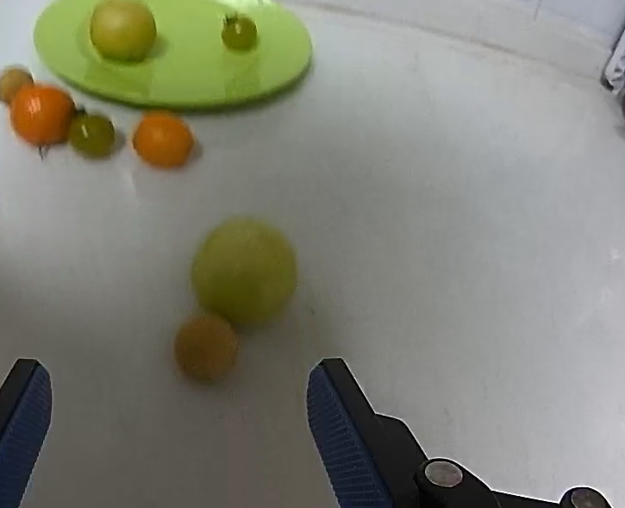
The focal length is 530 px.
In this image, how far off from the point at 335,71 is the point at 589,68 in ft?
1.268

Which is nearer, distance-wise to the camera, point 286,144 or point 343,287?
point 343,287

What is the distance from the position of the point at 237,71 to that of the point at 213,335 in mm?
241

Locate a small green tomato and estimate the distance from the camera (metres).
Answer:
(240, 33), 0.395 metres

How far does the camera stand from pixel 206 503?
19.8 centimetres

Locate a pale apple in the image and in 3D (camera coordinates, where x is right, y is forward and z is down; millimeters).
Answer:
[121,28], at (-130, 337, -162)

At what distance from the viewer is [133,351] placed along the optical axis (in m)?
0.232

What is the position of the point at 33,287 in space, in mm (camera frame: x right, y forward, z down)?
(-136, 236, 18)

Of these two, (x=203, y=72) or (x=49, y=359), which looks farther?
(x=203, y=72)

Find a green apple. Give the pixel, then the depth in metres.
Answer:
(245, 271), 0.230 metres

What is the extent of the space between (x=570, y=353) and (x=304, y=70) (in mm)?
295

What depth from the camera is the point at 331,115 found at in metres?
0.389

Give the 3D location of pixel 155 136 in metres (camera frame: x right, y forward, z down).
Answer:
(-0.090, 0.293, -0.068)

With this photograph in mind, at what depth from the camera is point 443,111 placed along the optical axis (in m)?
0.435

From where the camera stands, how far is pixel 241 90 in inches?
13.86

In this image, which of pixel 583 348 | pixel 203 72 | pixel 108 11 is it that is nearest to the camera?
pixel 583 348

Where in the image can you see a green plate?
(284, 71)

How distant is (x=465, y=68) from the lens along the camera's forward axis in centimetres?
50.5

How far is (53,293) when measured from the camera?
0.780 feet

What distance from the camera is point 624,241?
395 mm

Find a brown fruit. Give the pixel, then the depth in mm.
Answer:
[206,346], 219 mm

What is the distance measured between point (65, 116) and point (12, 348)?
0.480 feet
